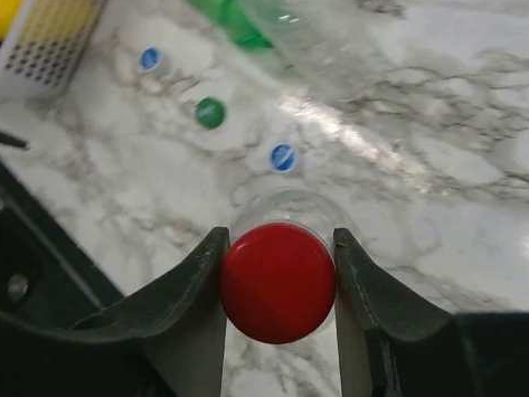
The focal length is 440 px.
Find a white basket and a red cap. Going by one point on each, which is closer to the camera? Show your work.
White basket: at (46, 40), depth ≈ 47.0 cm
Red cap: at (277, 282), depth ≈ 11.6 cm
Compare the depths: 11.6 < 47.0
Answer: red cap
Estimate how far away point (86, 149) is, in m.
0.51
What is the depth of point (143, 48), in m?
0.50
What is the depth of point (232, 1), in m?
0.35
